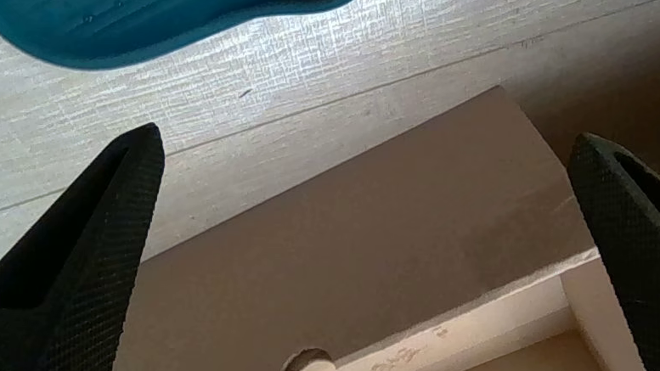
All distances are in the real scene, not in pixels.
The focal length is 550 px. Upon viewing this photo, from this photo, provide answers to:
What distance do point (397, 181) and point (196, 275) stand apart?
0.459 ft

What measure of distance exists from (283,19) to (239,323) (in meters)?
0.170

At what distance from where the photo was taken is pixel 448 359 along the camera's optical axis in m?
0.538

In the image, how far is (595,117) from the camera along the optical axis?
389 millimetres

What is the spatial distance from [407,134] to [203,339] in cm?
17.6

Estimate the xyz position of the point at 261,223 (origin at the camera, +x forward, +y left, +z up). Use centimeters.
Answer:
(35.7, 4.4, -2.5)

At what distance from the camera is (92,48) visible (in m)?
0.274

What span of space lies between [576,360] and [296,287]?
34.9cm

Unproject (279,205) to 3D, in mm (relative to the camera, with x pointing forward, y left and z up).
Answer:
(363, 33, -13)

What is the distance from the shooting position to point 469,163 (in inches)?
12.35

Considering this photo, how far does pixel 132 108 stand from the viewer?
308 mm

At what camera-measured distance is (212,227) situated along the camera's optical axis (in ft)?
1.233

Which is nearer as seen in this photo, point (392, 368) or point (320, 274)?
point (320, 274)

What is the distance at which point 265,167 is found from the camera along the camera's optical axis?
0.354 meters

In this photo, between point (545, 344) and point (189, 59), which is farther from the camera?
point (545, 344)

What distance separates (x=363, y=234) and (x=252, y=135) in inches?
3.62

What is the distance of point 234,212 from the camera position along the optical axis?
1.216 ft

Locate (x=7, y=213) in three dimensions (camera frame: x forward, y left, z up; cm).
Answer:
(33.5, 19.9, -1.7)

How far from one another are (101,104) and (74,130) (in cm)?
2.3

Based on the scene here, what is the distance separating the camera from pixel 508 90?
35.5 cm
